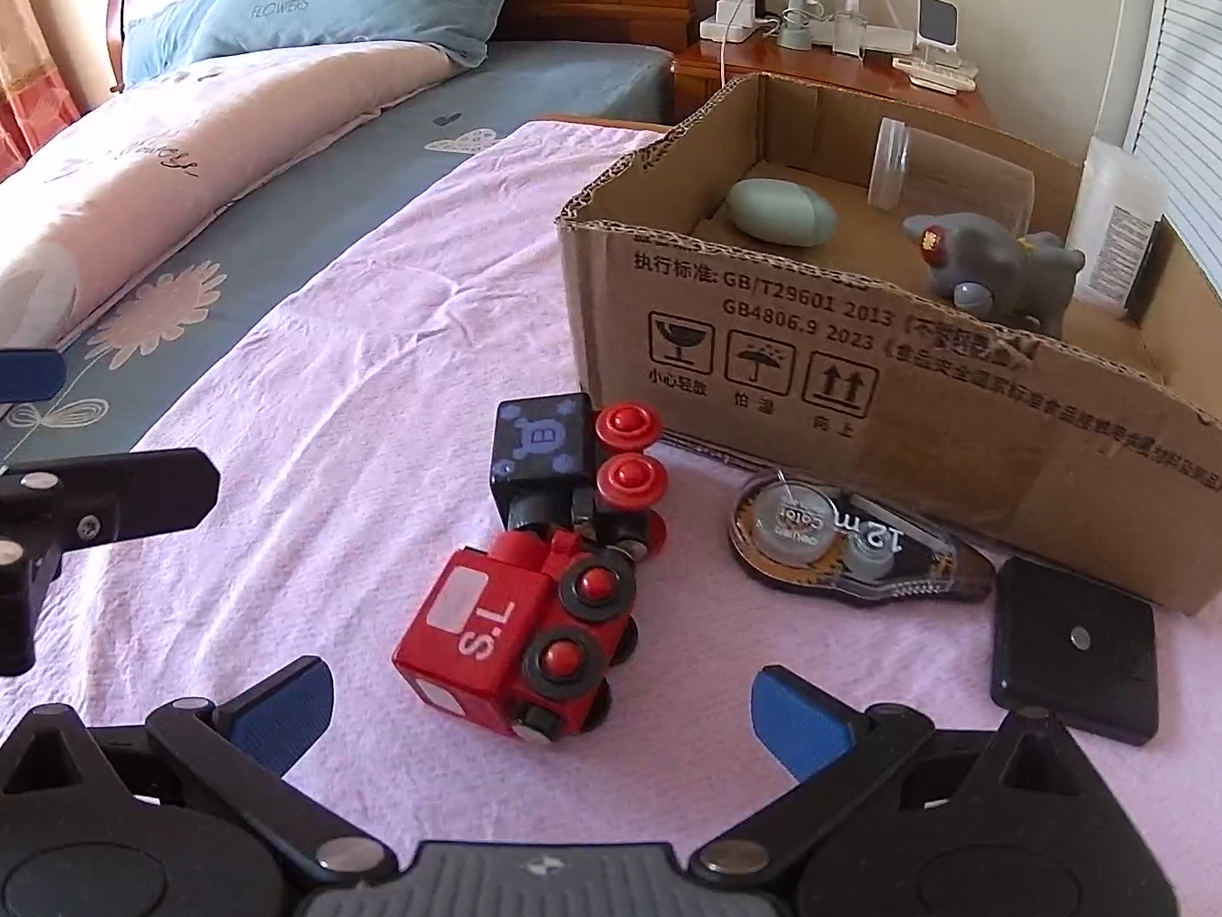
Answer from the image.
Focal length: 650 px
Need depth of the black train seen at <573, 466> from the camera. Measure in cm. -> It's 18.1 cm away.
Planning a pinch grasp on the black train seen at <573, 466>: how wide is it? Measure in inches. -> 2.0 in or so.
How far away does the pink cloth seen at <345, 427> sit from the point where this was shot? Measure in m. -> Maybe 0.243 m.
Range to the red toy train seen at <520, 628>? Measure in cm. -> That's 15.3 cm.
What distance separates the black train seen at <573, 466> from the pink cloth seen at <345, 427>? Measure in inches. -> About 4.2 in.
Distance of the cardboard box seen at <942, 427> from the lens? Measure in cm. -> I'd say 15.8 cm.
